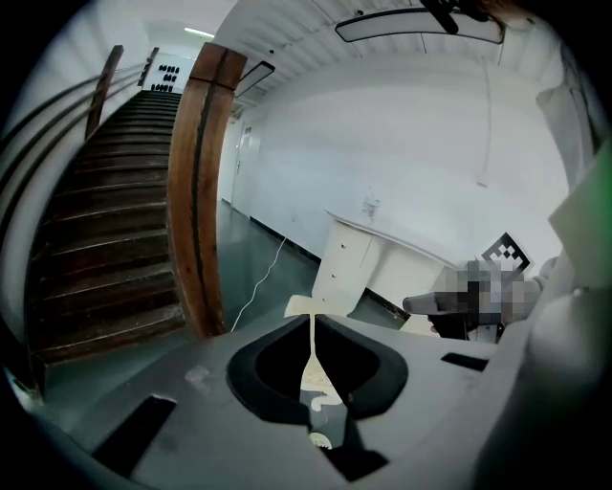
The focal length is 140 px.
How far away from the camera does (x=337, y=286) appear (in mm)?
931

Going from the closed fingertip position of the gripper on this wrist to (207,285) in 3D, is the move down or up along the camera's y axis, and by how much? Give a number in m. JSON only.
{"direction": "down", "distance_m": 0.112}

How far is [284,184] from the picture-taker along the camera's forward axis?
186.9cm

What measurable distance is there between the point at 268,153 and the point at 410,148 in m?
1.942

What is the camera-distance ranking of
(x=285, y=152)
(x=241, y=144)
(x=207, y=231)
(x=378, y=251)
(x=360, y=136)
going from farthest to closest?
(x=241, y=144) → (x=285, y=152) → (x=360, y=136) → (x=378, y=251) → (x=207, y=231)

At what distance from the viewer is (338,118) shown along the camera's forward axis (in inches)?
47.63

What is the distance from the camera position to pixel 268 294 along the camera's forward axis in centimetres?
109.0

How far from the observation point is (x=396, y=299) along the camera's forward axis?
115.6cm

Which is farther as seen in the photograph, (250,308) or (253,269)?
(253,269)

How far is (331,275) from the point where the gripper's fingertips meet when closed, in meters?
0.841

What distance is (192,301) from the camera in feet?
1.571

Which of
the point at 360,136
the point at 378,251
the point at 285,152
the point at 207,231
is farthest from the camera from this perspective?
the point at 285,152

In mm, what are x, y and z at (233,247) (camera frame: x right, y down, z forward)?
(-894, 21, 1622)

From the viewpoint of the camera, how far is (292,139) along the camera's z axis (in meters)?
1.650

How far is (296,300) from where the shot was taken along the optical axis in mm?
586

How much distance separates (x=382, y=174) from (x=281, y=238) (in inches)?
59.10

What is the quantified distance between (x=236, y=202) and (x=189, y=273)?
2.908 metres

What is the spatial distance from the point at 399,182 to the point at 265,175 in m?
1.895

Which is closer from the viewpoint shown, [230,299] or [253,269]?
[230,299]

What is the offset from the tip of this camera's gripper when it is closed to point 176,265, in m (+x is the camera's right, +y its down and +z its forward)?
(-0.465, 0.016, 0.286)

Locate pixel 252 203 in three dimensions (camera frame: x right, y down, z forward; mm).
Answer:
(-1000, -762, 2458)

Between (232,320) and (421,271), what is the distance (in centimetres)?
144.3

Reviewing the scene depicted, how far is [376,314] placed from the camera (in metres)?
1.125

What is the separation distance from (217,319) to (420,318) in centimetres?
113.8

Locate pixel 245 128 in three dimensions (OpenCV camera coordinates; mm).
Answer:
(-1312, -2431, 2382)

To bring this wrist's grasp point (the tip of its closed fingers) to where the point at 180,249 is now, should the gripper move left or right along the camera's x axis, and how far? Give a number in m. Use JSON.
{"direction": "left", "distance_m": 0.428}

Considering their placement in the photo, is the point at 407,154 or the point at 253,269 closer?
the point at 407,154
